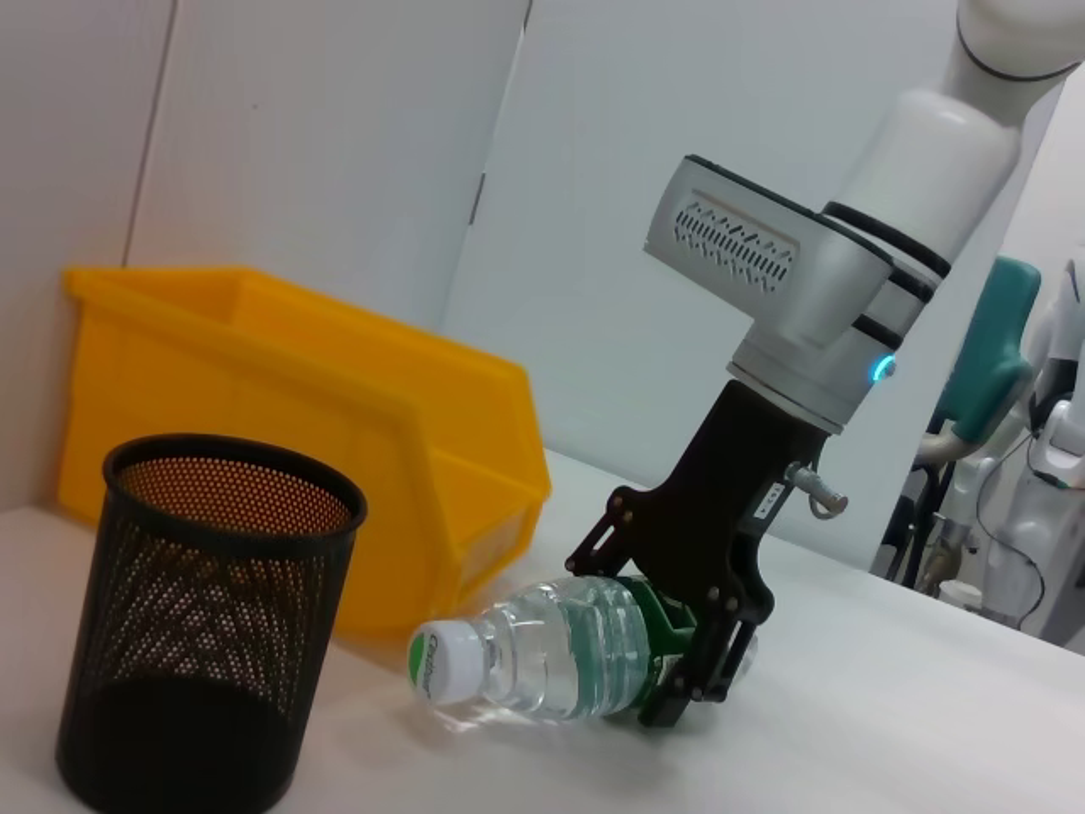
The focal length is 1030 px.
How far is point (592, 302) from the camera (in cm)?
85.3
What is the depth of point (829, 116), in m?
0.772
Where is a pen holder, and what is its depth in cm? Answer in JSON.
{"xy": [195, 630], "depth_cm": 31.3}
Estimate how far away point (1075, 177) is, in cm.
209.9
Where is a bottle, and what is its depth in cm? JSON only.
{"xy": [543, 652], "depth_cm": 42.3}
